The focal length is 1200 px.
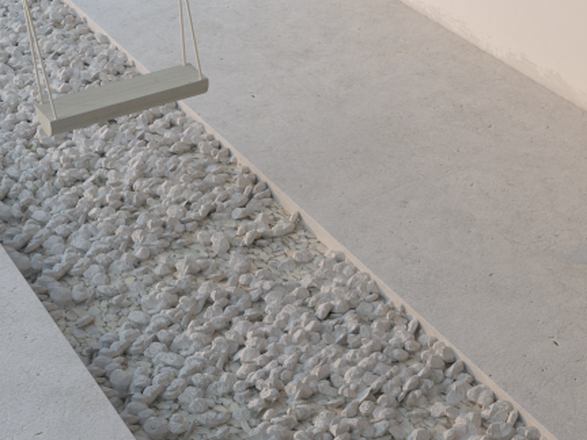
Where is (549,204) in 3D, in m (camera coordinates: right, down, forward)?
(0.75, -0.05, 3.53)

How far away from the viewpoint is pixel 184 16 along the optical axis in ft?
16.1

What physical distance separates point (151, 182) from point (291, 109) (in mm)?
595

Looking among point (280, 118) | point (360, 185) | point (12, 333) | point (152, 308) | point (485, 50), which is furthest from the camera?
point (485, 50)

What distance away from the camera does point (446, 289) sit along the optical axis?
319 cm

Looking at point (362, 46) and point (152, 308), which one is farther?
point (362, 46)

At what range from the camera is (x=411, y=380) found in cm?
289

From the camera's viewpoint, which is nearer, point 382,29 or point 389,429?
point 389,429

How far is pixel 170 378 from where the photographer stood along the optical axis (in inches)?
117

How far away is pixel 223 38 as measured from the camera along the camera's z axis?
470cm

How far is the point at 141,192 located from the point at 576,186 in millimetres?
1320

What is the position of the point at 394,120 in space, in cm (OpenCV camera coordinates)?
(34, -32, 405)

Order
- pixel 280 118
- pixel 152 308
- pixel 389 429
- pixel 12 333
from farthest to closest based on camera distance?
pixel 280 118, pixel 152 308, pixel 12 333, pixel 389 429

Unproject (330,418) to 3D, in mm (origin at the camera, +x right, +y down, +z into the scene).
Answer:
(87, 466, 2800)

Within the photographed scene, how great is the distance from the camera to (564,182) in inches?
143

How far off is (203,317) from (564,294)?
0.97 metres

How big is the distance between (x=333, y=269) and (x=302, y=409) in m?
0.62

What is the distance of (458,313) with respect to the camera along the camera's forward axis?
310cm

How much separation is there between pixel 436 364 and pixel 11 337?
106 cm

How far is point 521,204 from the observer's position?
3.54 metres

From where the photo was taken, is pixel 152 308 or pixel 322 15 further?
pixel 322 15

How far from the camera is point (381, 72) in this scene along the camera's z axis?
4.36m

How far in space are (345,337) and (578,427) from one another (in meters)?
0.68
